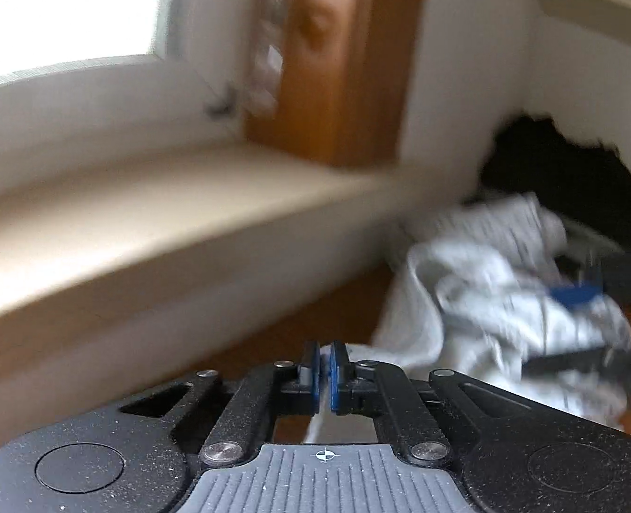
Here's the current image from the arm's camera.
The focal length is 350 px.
330 mm: is pixel <114, 21> farther than that from the camera? (yes/no)

no

Let me know the depth of pixel <271, 30>. No need to be exact. Reply in plain English.

The camera sees pixel <271, 30> at a depth of 234 mm.

How far into the scene is pixel <266, 234>, counting from the camera? No need to be exact. Reply in plain English.

Along the camera's viewing axis, pixel <266, 234> is 190 mm out.

Looking at this photo, what's the depth of pixel <481, 194>? No need to be exact. Reply in plain English.

Measured from the camera, pixel <481, 194> is 537 mm away.

Looking at this photo, is pixel <36, 256> or pixel <161, 85> farther from where the picture was taken? Reply in plain English.

Between pixel <36, 256> and pixel <161, 85>, the more distant from the lens is pixel <161, 85>.

I want to know how far pixel <36, 256> is from pixel <354, 143>. No need to be exact. Reply in plain English.

The vector from pixel <36, 256> to pixel <354, 143> has a length of 225 mm.

